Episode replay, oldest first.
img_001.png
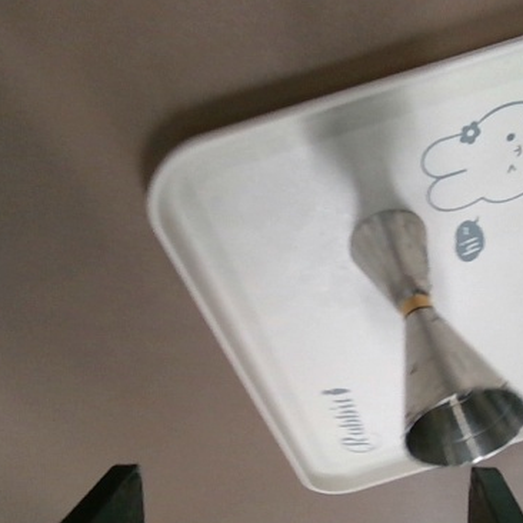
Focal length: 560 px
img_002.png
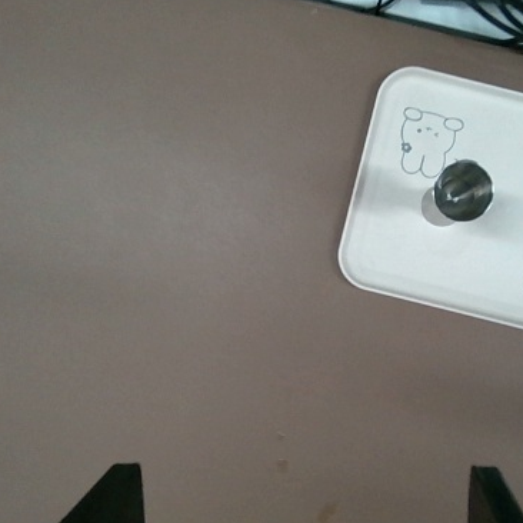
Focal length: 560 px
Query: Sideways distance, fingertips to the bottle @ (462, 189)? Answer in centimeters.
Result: right by 10.5 centimeters
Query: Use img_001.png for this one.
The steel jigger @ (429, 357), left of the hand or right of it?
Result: right
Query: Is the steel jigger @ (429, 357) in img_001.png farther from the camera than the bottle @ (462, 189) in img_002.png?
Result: no
